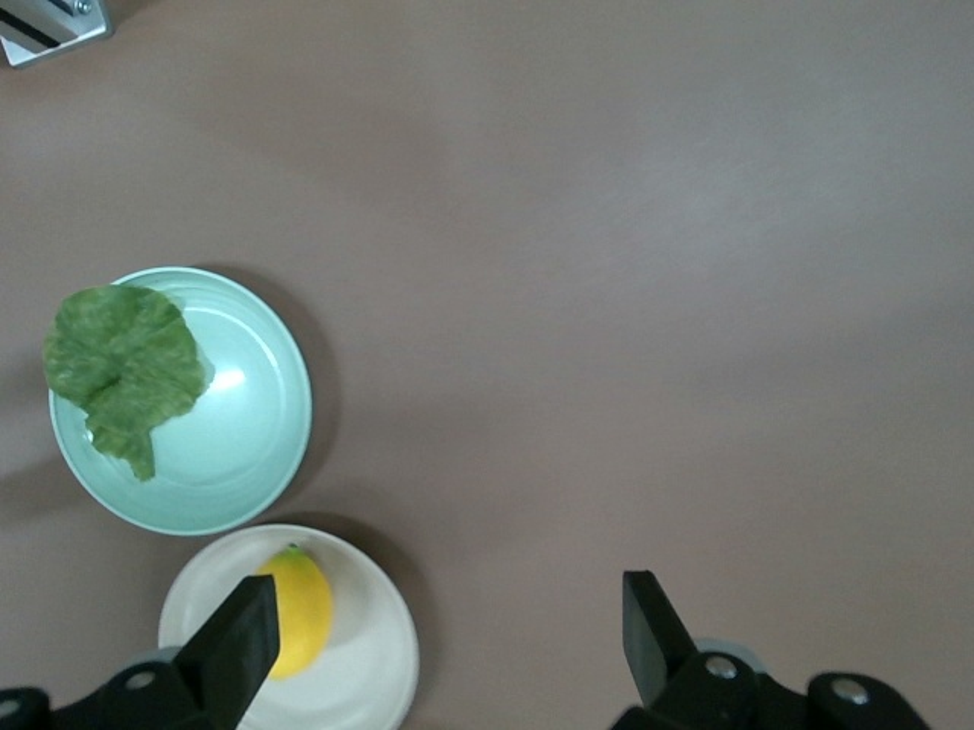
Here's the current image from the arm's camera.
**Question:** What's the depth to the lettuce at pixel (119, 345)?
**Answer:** About 0.423 meters.

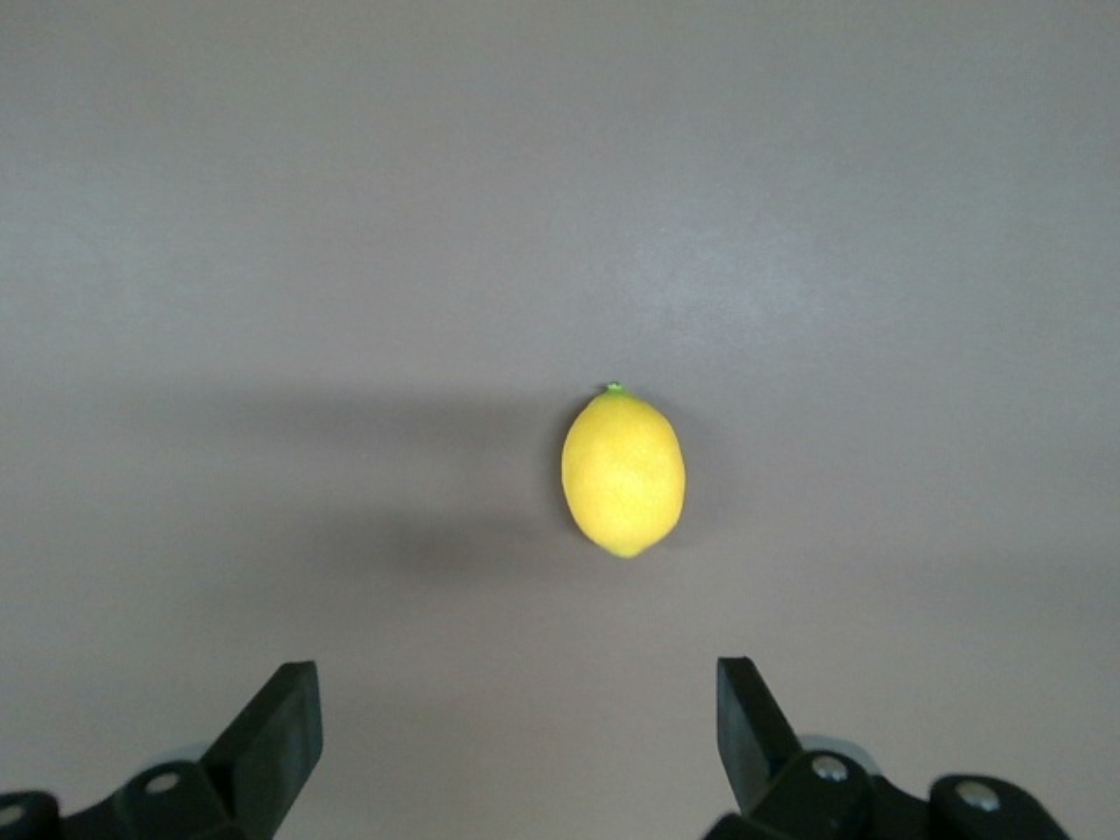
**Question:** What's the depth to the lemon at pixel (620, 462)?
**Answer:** About 0.337 meters.

